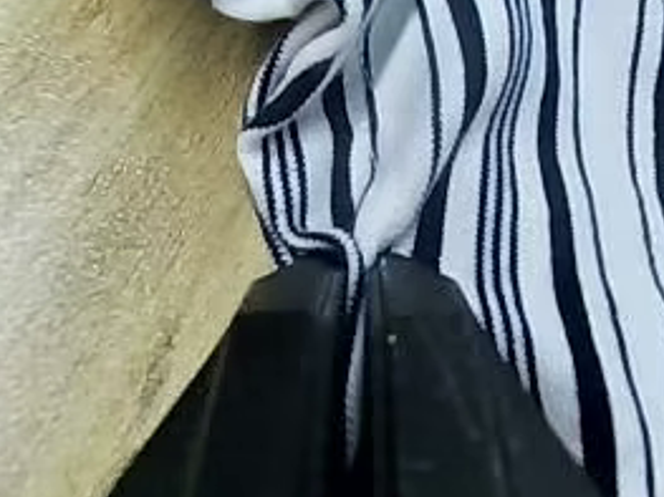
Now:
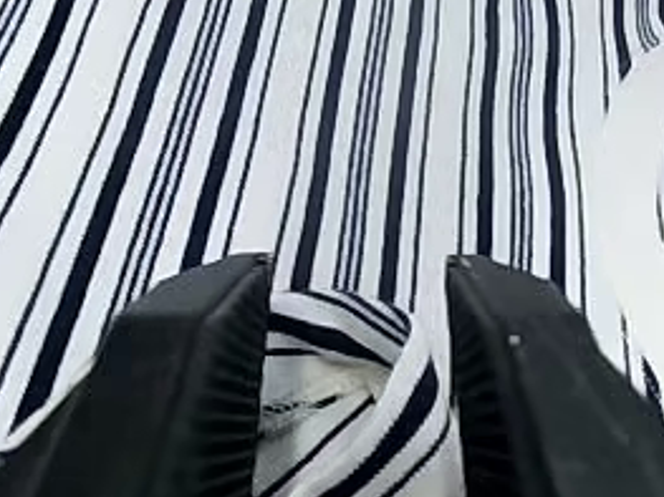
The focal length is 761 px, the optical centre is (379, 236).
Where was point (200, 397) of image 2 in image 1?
on the gripper
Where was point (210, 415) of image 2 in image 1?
on the gripper
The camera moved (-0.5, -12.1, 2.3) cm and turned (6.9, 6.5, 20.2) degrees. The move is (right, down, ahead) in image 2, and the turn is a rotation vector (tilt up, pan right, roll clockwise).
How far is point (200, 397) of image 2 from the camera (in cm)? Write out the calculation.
Same point in image 1: it moves with the camera, so can't triangulate
Depth by eye ≈ 6.9 cm
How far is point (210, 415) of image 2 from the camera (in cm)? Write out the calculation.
Same point in image 1: it moves with the camera, so can't triangulate
Depth by eye ≈ 7.2 cm
